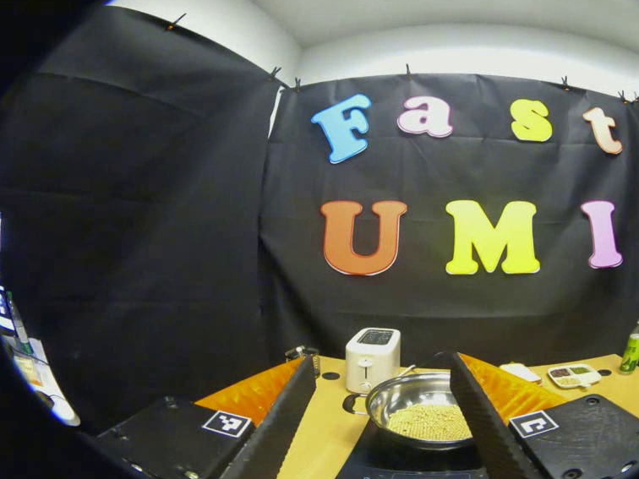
* **the spot at (578, 301) camera distance:** 0.58 metres
* **the spot at (352, 299) depth from viewpoint:** 0.89 metres
* **dist the spot at (302, 126) to the spot at (352, 299):** 0.83 metres
* **the spot at (528, 335) depth value:** 0.65 metres
* **depth of the spot at (474, 154):** 0.83 metres
* **direct distance the spot at (528, 335)–the spot at (513, 410):** 0.91 metres
